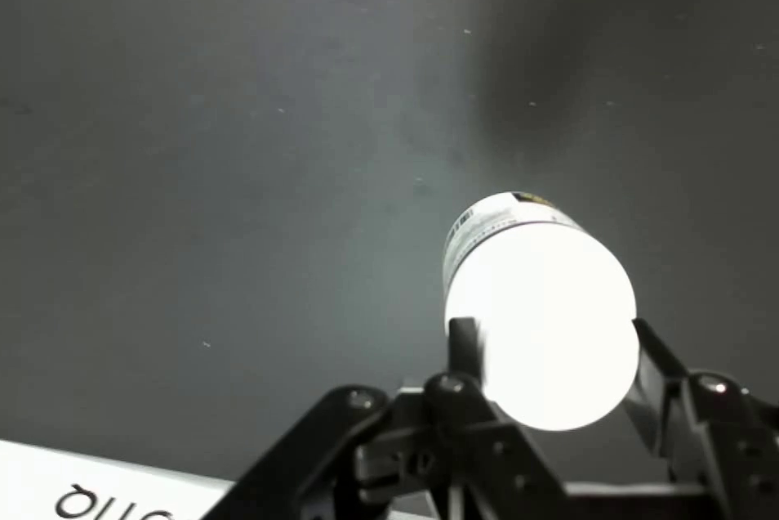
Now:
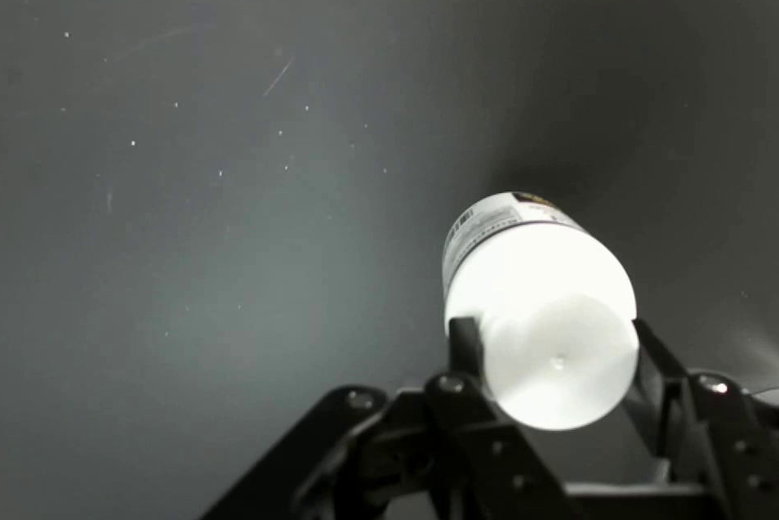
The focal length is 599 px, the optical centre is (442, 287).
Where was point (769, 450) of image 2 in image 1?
on the gripper
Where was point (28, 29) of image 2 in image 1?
[438, 36]
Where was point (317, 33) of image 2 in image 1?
out of view
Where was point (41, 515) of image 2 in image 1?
hidden
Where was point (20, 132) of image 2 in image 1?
[443, 125]
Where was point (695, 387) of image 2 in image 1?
on the gripper
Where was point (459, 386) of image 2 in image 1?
on the gripper
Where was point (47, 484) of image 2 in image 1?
hidden
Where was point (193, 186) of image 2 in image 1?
[589, 120]
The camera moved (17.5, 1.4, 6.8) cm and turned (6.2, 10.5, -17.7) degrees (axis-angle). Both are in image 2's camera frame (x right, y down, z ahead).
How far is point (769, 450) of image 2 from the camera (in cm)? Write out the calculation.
Same point in image 1: it moves with the camera, so can't triangulate
Depth by eye ~ 9.7 cm
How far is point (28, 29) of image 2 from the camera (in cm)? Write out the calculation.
Same point in image 1: (438, 36)
Lens distortion: small
With the camera's turn undone = (438, 36) rotated by (-6.2, -10.5, 17.7) degrees = (396, 101)
Parallax in x = 396 - 28 = 368 px
Pixels from centre = 396 - 442 = -46 px
Depth = (focal length * move right - pixels from centre * move ahead) / parallax = (599 * 17.5 - (-46) * 6.8) / 368 = (10482.5 - (-312.8)) / 368 = 10795.3 / 368 = 29.3 cm
